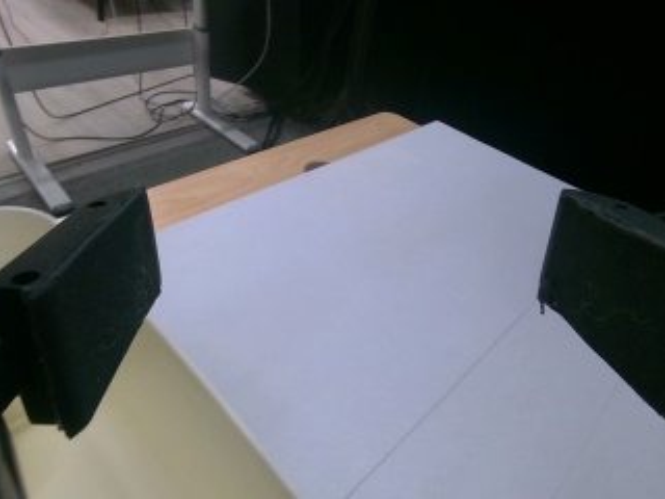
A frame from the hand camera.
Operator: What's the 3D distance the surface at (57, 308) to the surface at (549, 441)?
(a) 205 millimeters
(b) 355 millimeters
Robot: b
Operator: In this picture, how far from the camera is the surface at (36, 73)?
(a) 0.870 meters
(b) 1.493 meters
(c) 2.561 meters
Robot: b
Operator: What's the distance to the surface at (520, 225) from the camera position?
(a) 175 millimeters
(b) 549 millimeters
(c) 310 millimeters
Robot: b
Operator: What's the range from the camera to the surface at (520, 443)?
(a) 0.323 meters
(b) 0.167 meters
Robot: a
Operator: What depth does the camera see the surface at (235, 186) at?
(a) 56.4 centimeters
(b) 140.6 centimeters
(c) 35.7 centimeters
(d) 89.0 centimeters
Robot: a
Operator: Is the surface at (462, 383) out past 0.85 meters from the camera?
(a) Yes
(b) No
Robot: b
